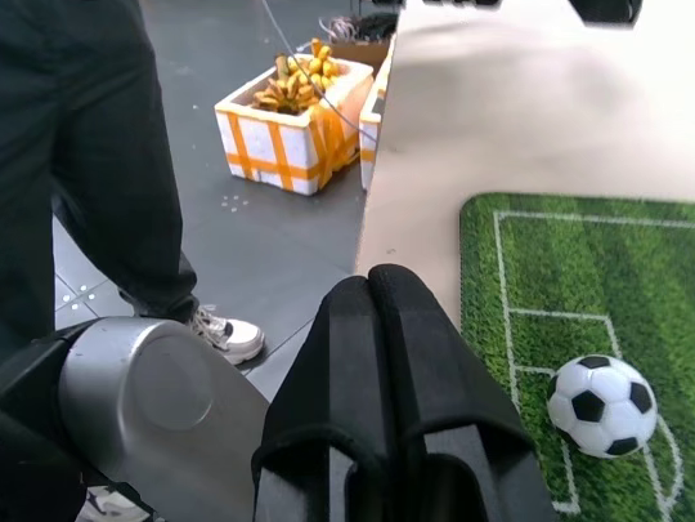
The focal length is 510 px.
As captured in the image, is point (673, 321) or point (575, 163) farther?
point (575, 163)

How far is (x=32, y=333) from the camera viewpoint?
2.005 feet

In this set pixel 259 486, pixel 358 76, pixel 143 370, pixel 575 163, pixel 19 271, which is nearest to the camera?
pixel 259 486

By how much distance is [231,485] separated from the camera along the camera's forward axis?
0.316m

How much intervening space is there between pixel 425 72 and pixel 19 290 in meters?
0.531

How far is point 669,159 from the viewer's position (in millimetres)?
213

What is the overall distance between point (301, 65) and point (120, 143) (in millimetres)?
889

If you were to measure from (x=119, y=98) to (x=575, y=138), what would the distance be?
1.828 ft

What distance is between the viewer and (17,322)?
58.9 centimetres

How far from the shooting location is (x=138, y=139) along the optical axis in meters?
0.663

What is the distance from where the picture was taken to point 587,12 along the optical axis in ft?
0.614

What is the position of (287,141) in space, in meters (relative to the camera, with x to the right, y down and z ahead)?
(-0.149, -0.298, 1.258)

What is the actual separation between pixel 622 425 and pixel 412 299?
0.211 ft

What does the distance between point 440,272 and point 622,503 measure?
0.270 ft

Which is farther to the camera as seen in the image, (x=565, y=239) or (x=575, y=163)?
(x=575, y=163)

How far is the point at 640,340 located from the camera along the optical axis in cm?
14.5

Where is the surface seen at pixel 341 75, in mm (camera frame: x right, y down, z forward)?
(-16, -525, 1426)

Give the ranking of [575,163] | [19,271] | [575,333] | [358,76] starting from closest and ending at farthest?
[575,333]
[575,163]
[19,271]
[358,76]

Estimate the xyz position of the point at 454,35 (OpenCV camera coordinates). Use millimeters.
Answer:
(70, -146, 325)

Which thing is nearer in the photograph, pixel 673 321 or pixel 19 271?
pixel 673 321

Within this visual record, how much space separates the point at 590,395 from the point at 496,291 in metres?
0.054

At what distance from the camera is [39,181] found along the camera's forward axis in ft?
1.869

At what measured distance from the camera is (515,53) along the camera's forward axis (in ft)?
0.986
